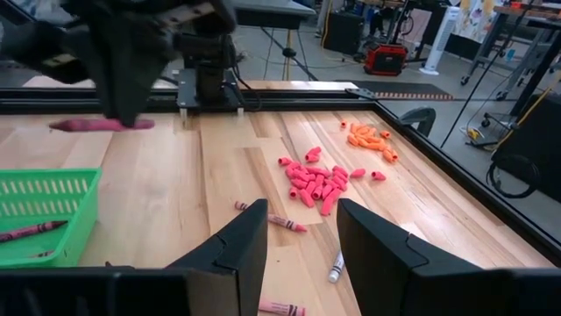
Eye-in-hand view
Operator: In the camera view, which horizontal direction from the pink-red crayon at 20,233 is the gripper in?
Robot: Right.
Operator: In camera-relative terms, what left/right, up/down and forward/back movement carries the green tray at 46,196 to the position of the pink-red crayon at 20,233?
Robot: Left by 0.014 m, down by 0.035 m, back by 0.013 m.
